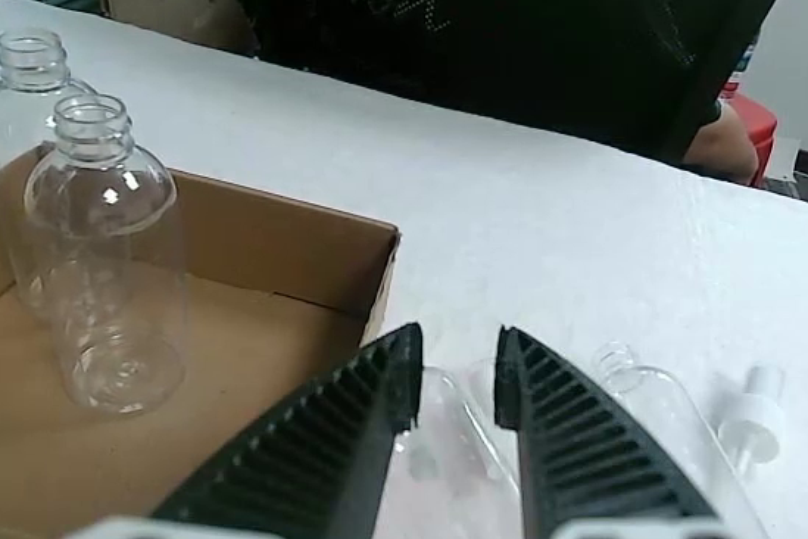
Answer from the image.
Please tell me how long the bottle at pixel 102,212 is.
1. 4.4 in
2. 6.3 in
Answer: 1
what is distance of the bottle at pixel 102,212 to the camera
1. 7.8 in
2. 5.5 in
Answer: 1
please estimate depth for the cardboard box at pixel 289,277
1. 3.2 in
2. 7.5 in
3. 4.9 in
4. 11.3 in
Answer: 4
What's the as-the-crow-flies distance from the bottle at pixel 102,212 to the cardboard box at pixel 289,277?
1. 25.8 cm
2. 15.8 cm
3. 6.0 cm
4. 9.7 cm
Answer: 4
